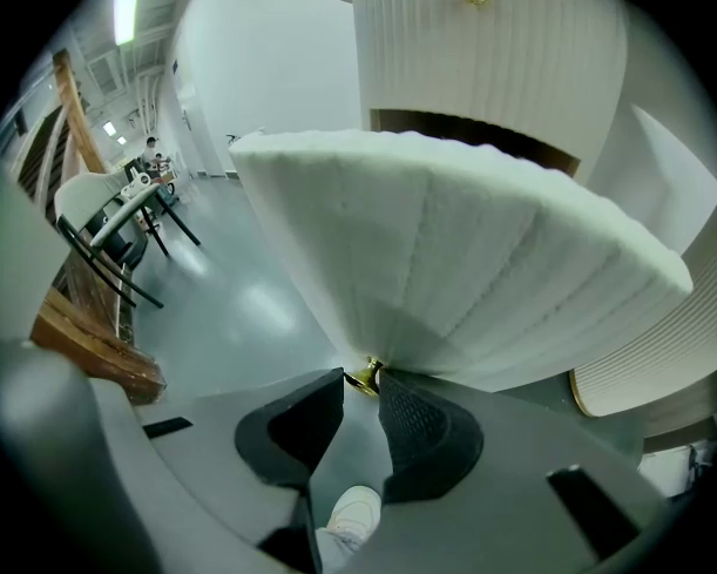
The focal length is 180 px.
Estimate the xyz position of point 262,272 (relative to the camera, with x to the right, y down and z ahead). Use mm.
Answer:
(-405, -60, 696)

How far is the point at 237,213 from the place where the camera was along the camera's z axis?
1064 mm

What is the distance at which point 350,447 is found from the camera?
0.325 metres

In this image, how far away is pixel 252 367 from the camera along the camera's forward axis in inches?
18.43

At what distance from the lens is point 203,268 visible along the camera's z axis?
0.758 m

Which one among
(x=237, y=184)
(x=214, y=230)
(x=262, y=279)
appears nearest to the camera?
(x=262, y=279)

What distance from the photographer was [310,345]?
0.505 metres

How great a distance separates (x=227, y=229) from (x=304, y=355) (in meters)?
0.994

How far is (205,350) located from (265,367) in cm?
27.4

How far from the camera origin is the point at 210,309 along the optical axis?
605mm

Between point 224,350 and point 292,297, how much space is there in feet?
0.996

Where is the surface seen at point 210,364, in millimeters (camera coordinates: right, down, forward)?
(-503, 263, 473)

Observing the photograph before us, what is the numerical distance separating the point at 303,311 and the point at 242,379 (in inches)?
11.44

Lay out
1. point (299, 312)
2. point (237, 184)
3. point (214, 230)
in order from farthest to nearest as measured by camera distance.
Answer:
point (237, 184) → point (214, 230) → point (299, 312)

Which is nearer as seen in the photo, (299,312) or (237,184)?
(299,312)

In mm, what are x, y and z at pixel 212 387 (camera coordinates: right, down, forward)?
(-466, 323, 429)

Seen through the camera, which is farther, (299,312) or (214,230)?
(214,230)

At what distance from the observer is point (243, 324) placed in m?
0.558

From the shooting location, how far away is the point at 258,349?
1.651ft

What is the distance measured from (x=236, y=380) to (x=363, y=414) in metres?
0.393

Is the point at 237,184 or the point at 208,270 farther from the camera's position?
the point at 237,184

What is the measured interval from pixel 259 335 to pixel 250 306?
13.2cm

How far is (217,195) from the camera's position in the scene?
140.2cm
